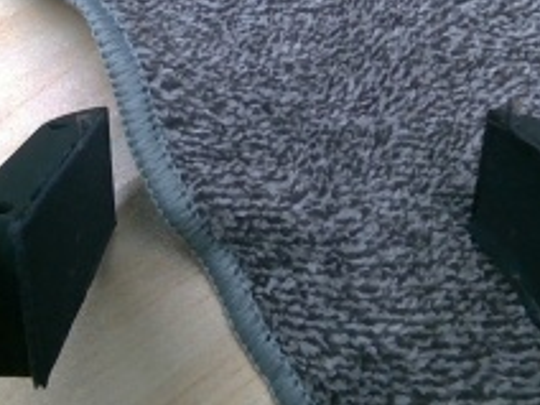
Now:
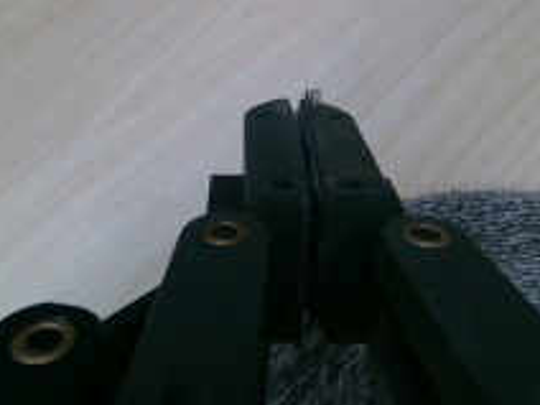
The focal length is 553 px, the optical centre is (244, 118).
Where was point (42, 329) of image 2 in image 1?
on the gripper
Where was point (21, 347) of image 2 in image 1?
on the gripper
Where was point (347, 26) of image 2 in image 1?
out of view
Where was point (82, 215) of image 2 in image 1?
out of view
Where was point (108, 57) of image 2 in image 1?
out of view
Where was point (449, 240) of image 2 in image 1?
on the gripper
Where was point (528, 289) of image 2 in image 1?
out of view
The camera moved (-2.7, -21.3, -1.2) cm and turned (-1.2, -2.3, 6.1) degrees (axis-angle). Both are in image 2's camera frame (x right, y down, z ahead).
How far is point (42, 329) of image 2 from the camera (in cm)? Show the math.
Match in image 1: it moves with the camera, so can't triangulate
Depth by eye ≈ 6.1 cm
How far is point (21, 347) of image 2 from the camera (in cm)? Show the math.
Match in image 1: it moves with the camera, so can't triangulate
Depth by eye ≈ 5.9 cm
